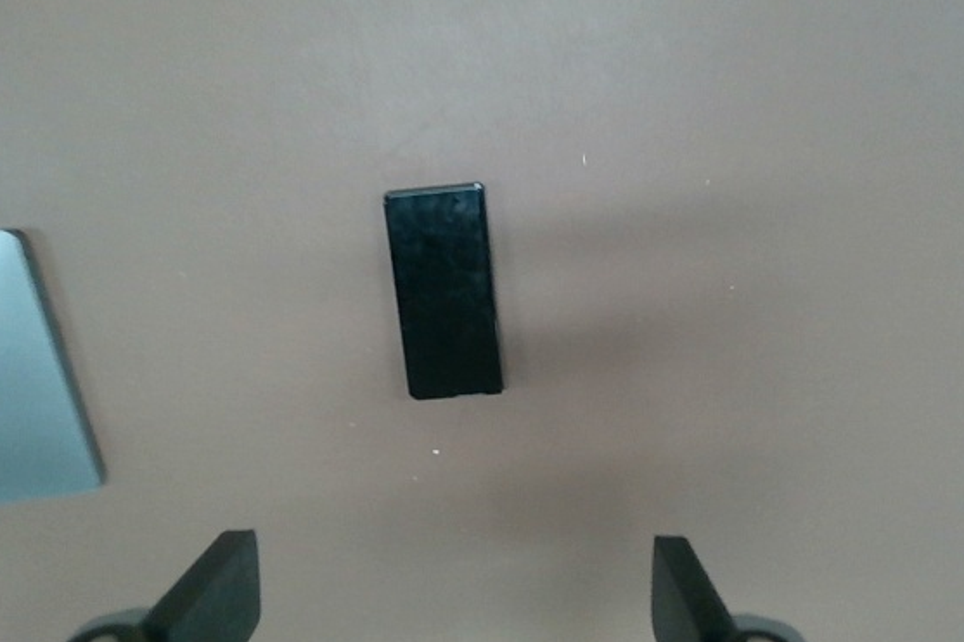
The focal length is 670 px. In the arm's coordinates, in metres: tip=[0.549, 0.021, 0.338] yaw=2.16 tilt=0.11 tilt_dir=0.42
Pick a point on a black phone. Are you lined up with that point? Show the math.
Black phone: at (438, 234)
Where the gripper would land: (495, 287)
Gap right in the picture ≈ -0.040 m
Gap up in the picture ≈ 0.040 m
Picture right, in the arm's axes = (cos(yaw), sin(yaw)) = (cos(2.16), sin(2.16)) = (-0.556, 0.831)
Picture up, in the arm's axes = (-sin(yaw), cos(yaw)) = (-0.831, -0.556)
Move = gap right × picture right + gap up × picture up = -0.040 × (-0.556, 0.831) + 0.040 × (-0.831, -0.556) = (-0.011, -0.055) m
Target = tip + move = (0.549, 0.021) + (-0.011, -0.055) = (0.538, -0.034) m
Distance to move = √((-0.011)² + (-0.055)²) = 0.056 m
Lined up (within 0.02 m)? 0.056 ≥ 0.02, so no
